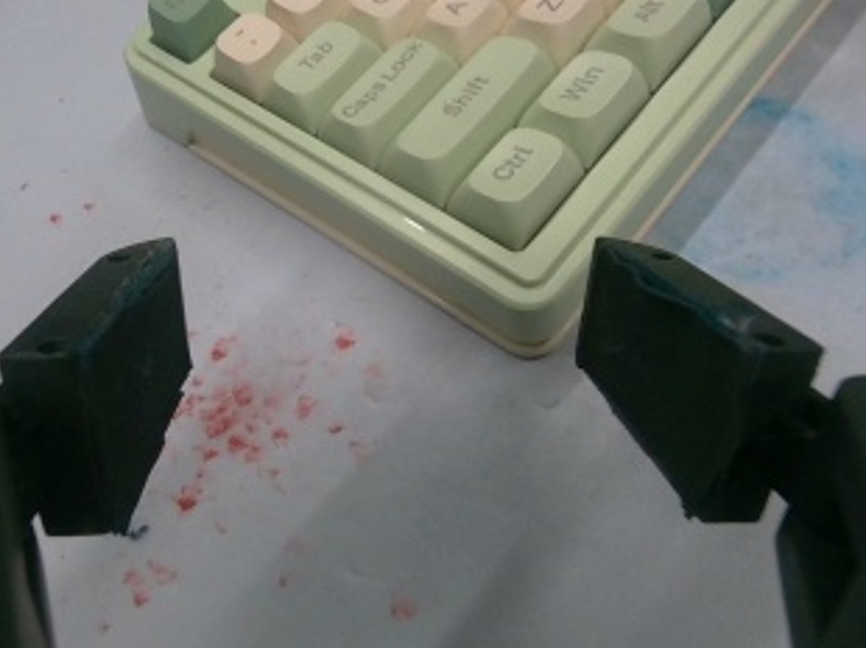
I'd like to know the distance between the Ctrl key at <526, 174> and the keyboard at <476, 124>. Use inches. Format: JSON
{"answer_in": 0.6}
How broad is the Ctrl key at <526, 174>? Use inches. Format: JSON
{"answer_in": 0.9}
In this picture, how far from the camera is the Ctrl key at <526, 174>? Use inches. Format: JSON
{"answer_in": 4.5}
